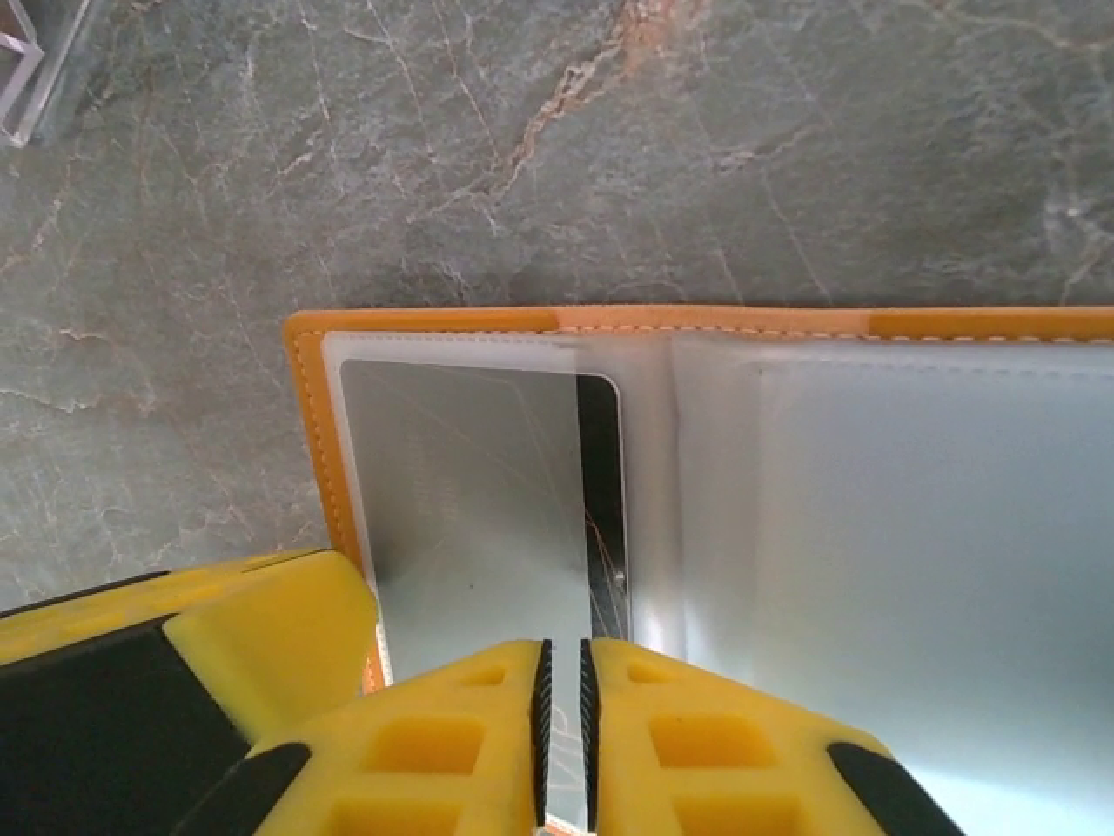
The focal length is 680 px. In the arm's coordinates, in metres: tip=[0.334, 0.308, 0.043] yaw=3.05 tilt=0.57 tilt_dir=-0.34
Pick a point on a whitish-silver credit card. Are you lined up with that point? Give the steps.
Whitish-silver credit card: pixel (467, 488)
Where the gripper would land: (610, 621)
Gap right in the picture ≈ -0.027 m
Gap up in the picture ≈ 0.016 m
Picture right, in the arm's axes = (cos(yaw), sin(yaw)) = (cos(3.05), sin(3.05)) = (-0.996, 0.091)
Picture up, in the arm's axes = (-sin(yaw), cos(yaw)) = (-0.091, -0.996)
Move = gap right * picture right + gap up * picture up = -0.027 * (-0.996, 0.091) + 0.016 * (-0.091, -0.996) = (0.025, -0.018) m
Target = tip + move = (0.334, 0.308) + (0.025, -0.018) = (0.359, 0.290) m
Length of the move = sqrt(0.025^2 + (-0.018)^2) = 0.031 m
Lined up (within 0.02 m)? 0.031 >= 0.02, so no
